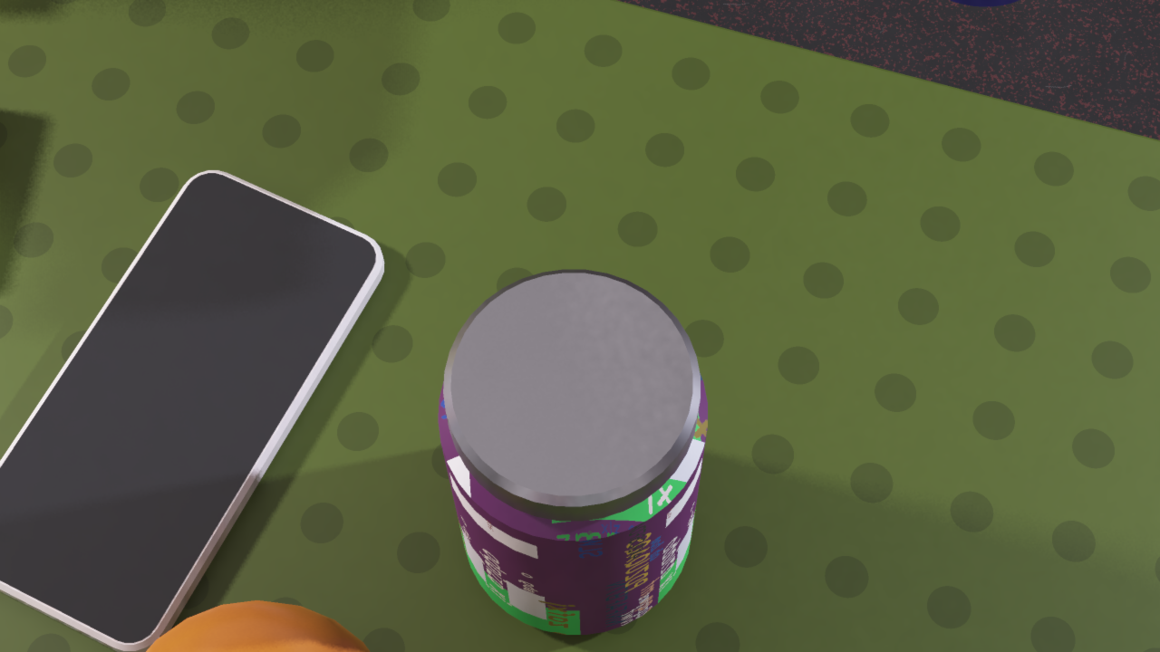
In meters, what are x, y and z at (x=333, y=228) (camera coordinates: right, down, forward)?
(-0.079, -0.031, 0.582)

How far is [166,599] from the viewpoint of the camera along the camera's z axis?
53.1 cm

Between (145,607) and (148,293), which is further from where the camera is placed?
(148,293)

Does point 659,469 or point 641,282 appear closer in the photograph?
point 659,469

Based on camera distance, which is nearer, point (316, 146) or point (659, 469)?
point (659, 469)

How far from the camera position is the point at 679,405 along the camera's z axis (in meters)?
0.440

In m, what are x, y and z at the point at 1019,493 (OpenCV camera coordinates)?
(0.134, 0.051, 0.551)

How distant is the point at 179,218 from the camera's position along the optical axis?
0.584m

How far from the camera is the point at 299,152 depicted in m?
0.603

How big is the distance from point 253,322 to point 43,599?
10.5 cm

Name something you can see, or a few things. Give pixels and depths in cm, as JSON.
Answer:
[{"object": "phone", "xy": [176, 407], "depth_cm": 55.6}]

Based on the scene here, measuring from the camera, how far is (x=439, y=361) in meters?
0.571

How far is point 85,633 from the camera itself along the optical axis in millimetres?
529

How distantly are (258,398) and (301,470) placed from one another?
1.01 inches

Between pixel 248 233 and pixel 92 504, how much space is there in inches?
3.94

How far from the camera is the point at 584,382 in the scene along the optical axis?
0.442 metres

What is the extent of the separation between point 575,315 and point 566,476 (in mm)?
43

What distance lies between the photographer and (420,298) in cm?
58.0
